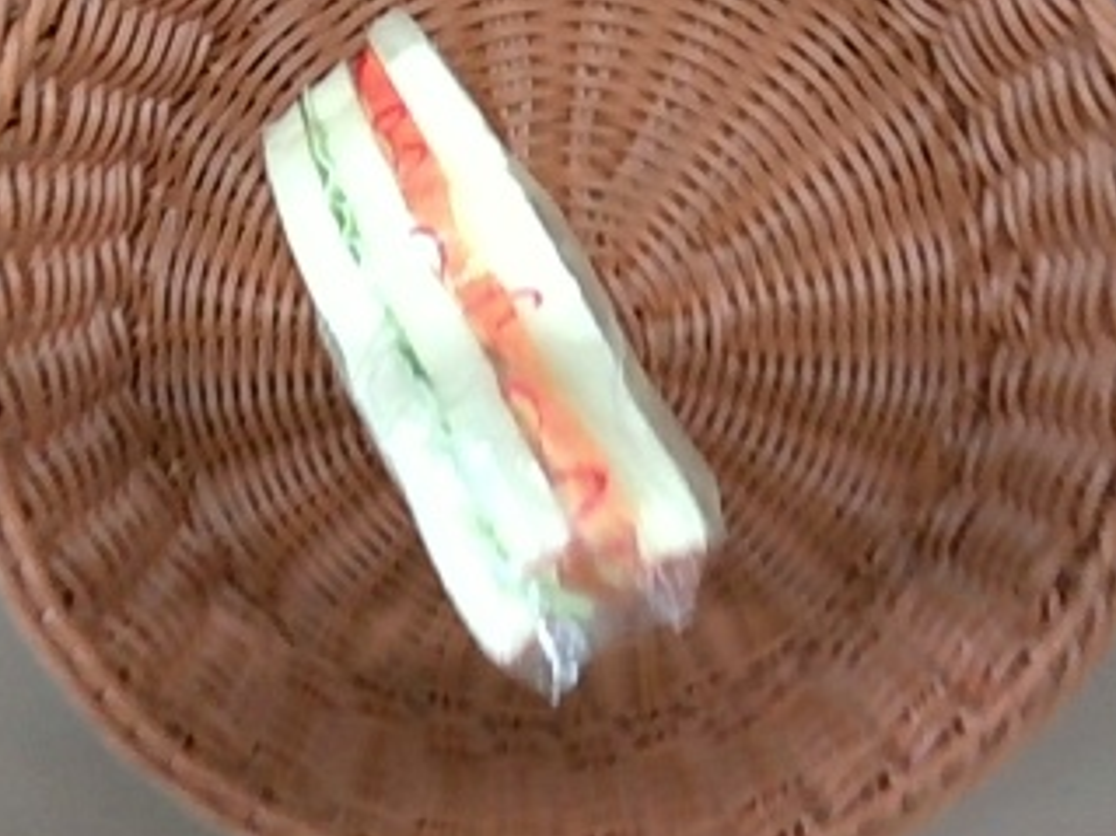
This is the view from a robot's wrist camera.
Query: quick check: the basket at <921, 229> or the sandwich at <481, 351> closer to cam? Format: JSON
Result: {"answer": "sandwich"}
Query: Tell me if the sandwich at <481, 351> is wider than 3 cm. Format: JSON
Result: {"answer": true}
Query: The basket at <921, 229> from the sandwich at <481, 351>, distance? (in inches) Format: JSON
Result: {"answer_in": 5.4}
